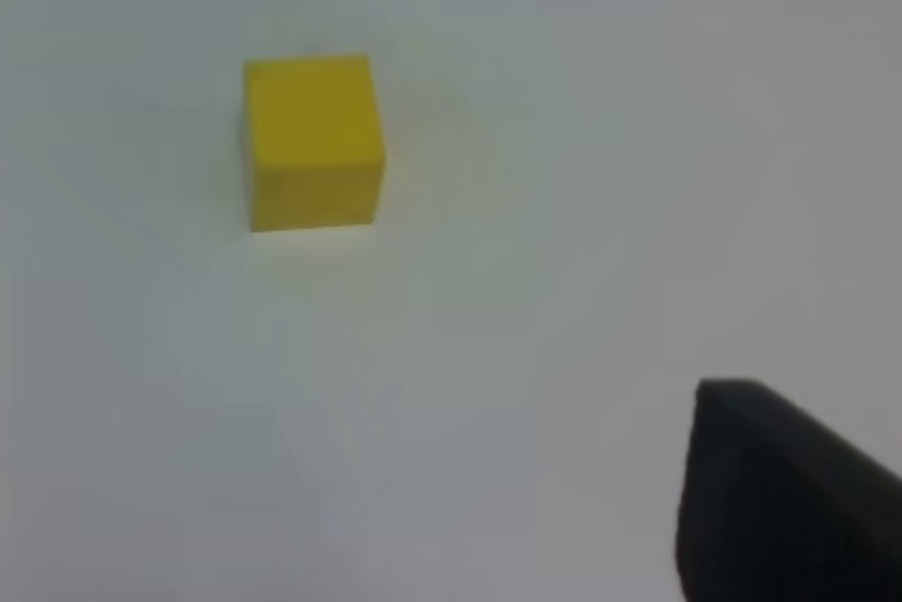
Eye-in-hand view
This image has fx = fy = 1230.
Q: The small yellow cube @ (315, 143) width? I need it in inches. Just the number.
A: 1.6
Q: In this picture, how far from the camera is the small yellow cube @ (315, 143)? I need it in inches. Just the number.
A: 14.2
